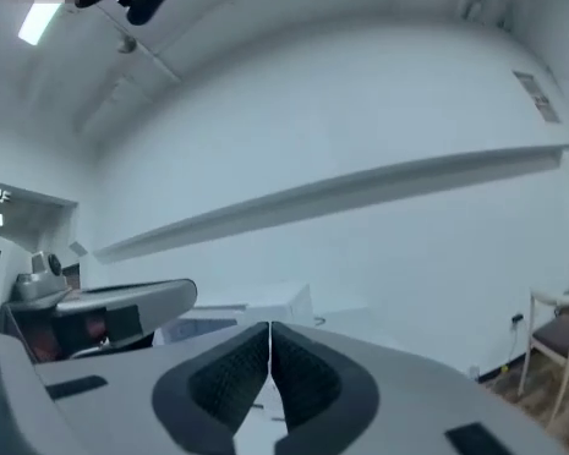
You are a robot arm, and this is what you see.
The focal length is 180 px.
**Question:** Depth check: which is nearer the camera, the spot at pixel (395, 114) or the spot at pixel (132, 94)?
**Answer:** The spot at pixel (395, 114)

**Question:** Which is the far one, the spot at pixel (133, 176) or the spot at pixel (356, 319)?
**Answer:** The spot at pixel (133, 176)

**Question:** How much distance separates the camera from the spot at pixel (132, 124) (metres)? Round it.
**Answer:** 1.5 m

